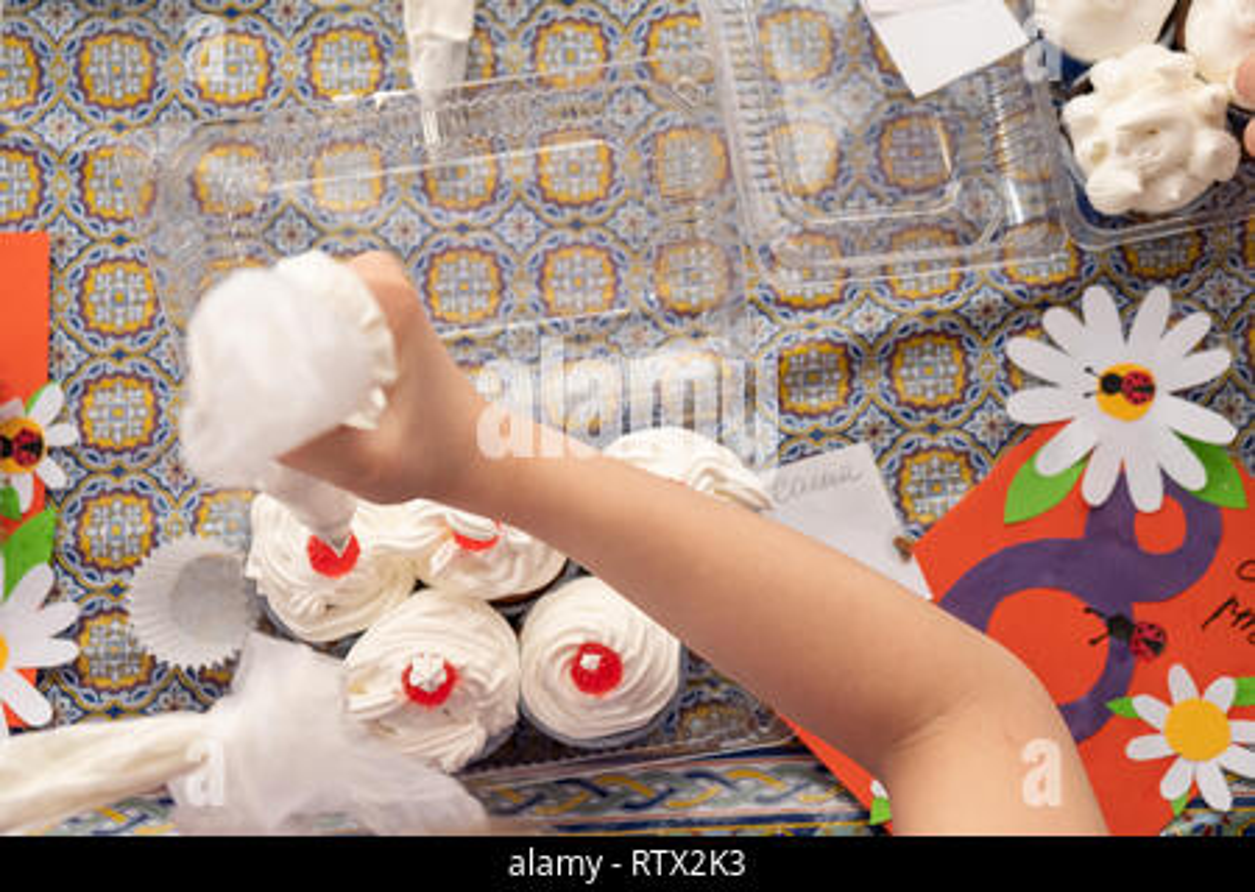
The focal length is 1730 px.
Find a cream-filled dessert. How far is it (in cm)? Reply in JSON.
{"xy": [464, 550], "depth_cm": 70.8}
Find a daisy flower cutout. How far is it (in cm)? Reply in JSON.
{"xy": [1122, 397], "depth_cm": 77.3}
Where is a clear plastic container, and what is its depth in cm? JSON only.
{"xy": [511, 268], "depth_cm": 79.8}
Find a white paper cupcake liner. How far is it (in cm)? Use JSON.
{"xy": [191, 603], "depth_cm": 76.1}
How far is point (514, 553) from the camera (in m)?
0.713
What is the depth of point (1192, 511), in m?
0.770
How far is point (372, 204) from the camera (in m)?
0.801
